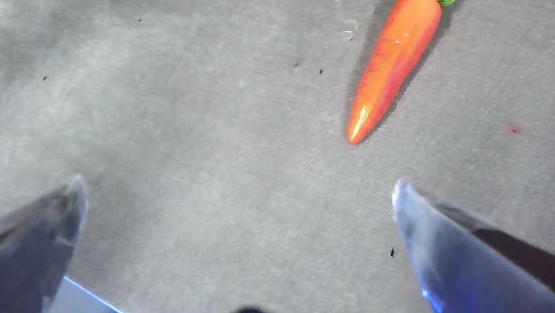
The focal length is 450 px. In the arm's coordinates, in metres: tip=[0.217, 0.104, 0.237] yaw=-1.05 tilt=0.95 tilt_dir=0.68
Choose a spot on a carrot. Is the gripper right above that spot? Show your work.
Carrot: pixel (395, 62)
Where the gripper would land: (307, 308)
Error right in the picture ~ 0.086 m
Error up in the picture ~ 0.176 m
Picture right, in the arm's axes = (cos(yaw), sin(yaw)) = (cos(-1.05), sin(-1.05)) = (0.498, -0.867)
Picture up, in the arm's axes = (-sin(yaw), cos(yaw)) = (0.867, 0.498)
Move = error right * picture right + error up * picture up = 0.086 * (0.498, -0.867) + 0.176 * (0.867, 0.498) = (0.195, 0.013) m
Goal = tip + move = (0.217, 0.104) + (0.195, 0.013) = (0.412, 0.117) m
Distance to move = sqrt(0.195**2 + 0.013**2) = 0.195 m
Lined up (within 0.02 m)? 0.195 >= 0.02, so no
